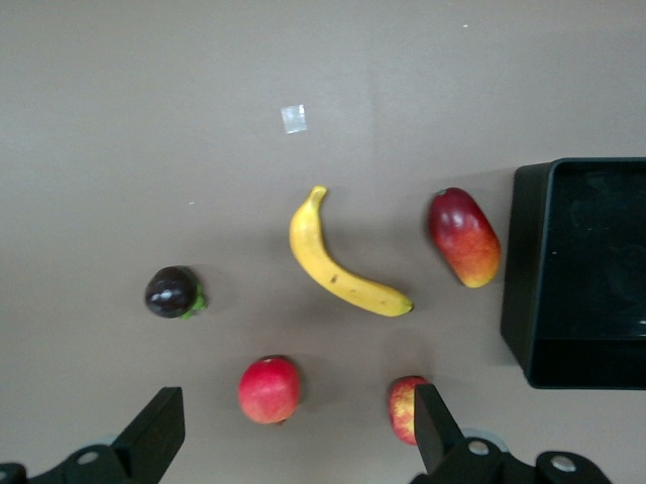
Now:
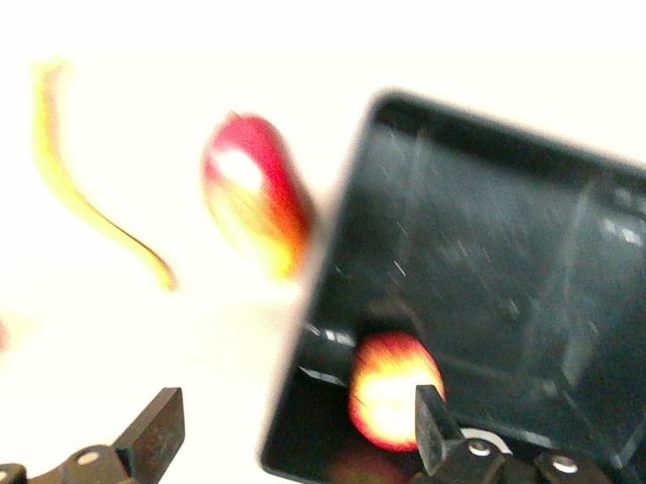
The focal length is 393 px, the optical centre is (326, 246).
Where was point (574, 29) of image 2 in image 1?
[623, 93]
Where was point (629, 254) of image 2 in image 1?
out of view
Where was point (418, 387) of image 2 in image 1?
on the gripper
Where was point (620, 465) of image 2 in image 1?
out of view
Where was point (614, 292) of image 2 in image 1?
out of view
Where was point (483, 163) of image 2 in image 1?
[591, 179]
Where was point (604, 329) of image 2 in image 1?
out of view
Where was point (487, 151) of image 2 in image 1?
[591, 172]
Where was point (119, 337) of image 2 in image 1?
[382, 353]
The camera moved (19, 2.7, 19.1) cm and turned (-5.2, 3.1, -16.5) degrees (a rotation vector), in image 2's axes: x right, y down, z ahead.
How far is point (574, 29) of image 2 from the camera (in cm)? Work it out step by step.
In image 1: (623, 93)
Lens distortion: small
Corrected for the turn = (623, 93) rotated by (5.2, -3.1, 16.5) degrees = (634, 147)
Parallax in y = 147 - 29 = 118 px
Pixels from centre = 147 - 246 = -99 px
Depth = (focal length * move down - pixels from centre * move ahead) / parallax = (393 * 2.7 - (-99) * 19.1) / 118 = (1061.1 - (-1890.9)) / 118 = 2952 / 118 = 25.0 cm
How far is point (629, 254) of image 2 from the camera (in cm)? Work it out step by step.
In image 1: out of view, so can't triangulate
Depth by eye ≈ 28.7 cm
